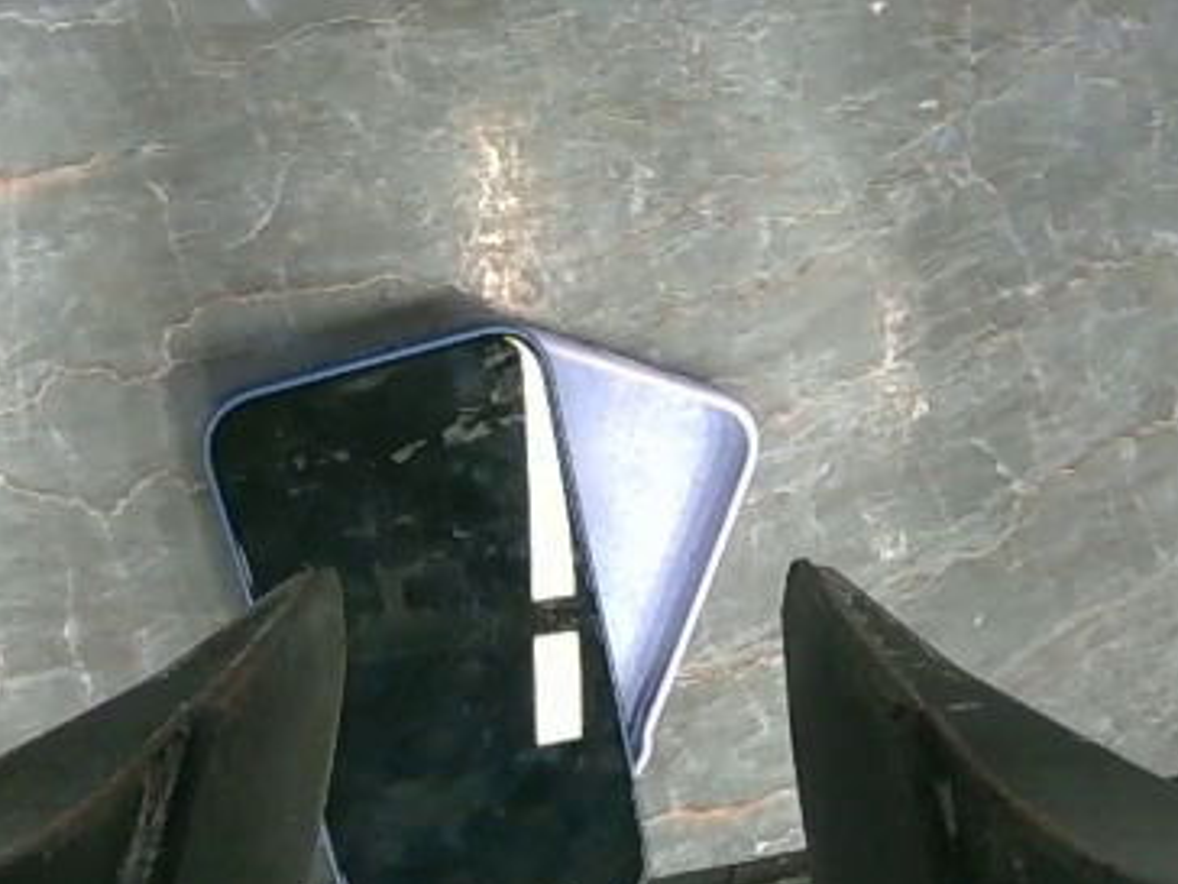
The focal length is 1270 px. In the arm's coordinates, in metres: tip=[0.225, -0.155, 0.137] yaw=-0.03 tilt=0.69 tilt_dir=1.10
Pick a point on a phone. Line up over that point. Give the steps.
Phone: pixel (409, 471)
Where the gripper would land: (381, 399)
Error right in the picture ~ 0.005 m
Error up in the picture ~ -0.015 m
Picture right, in the arm's axes = (cos(yaw), sin(yaw)) = (cos(-0.03), sin(-0.03)) = (1.000, -0.030)
Picture up, in the arm's axes = (-sin(yaw), cos(yaw)) = (0.030, 1.000)
Move = error right * picture right + error up * picture up = 0.005 * (1.000, -0.030) + (-0.015) * (0.030, 1.000) = (0.005, -0.015) m
Target = tip + move = (0.225, -0.155) + (0.005, -0.015) = (0.230, -0.170) m
Distance to move = sqrt(0.005**2 + (-0.015)**2) = 0.016 m
Lined up before moving (within 0.02 m)? 0.016 < 0.02, so yes
